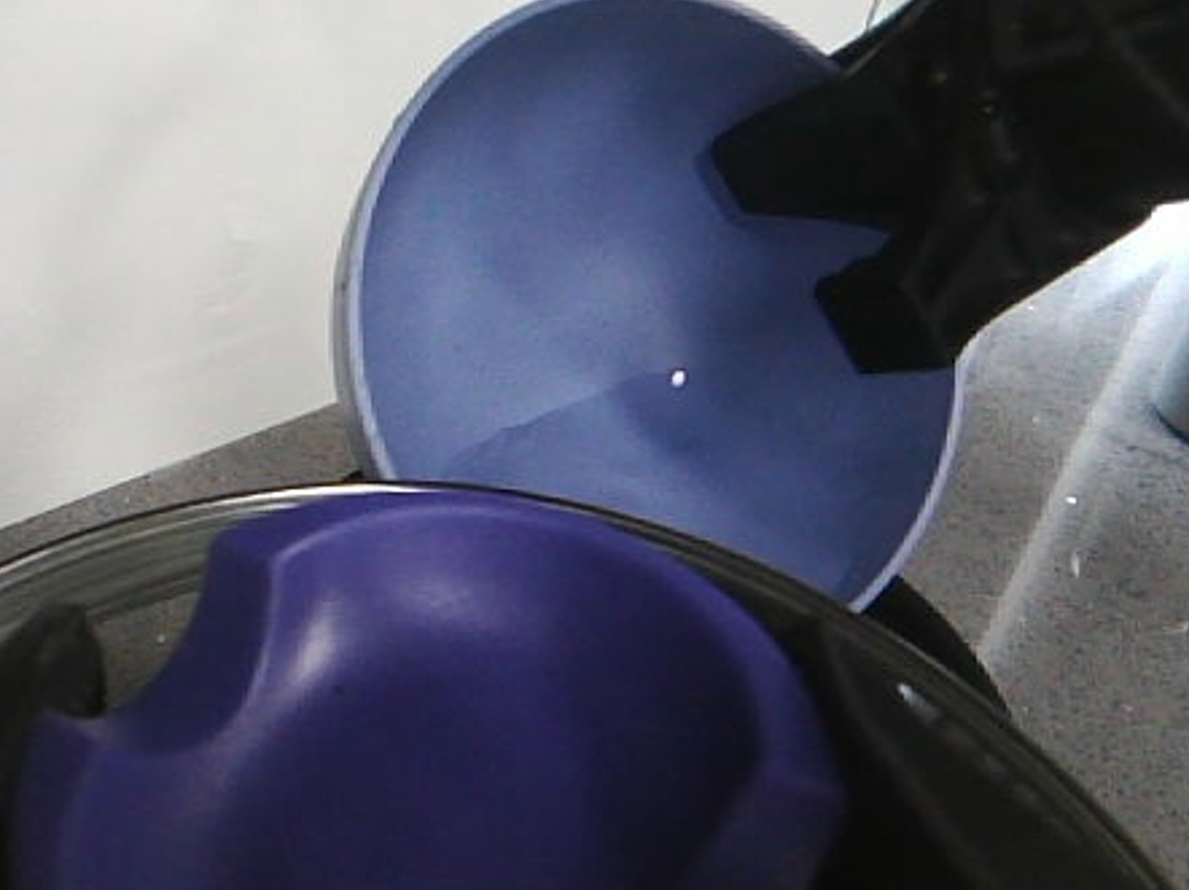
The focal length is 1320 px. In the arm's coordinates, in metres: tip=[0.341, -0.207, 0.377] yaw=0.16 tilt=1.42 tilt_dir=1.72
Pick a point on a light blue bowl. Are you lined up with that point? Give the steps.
Light blue bowl: at (571, 324)
Going straight down, the gripper lands at: (427, 707)
Gap right in the image ≈ 0.045 m
Gap up in the image ≈ 0.198 m
Image right, in the arm's axes = (cos(yaw), sin(yaw)) = (cos(0.16), sin(0.16)) = (0.987, 0.159)
Image up, in the arm's axes = (-sin(yaw), cos(yaw)) = (-0.159, 0.987)
Move = gap right * image right + gap up * image up = 0.045 * (0.987, 0.159) + 0.198 * (-0.159, 0.987) = (0.013, 0.203) m
New position = tip + move = (0.341, -0.207) + (0.013, 0.203) = (0.354, -0.004) m
Length of the move = sqrt(0.013^2 + 0.203^2) = 0.203 m
Lined up (within 0.02 m)? 0.203 >= 0.02, so no
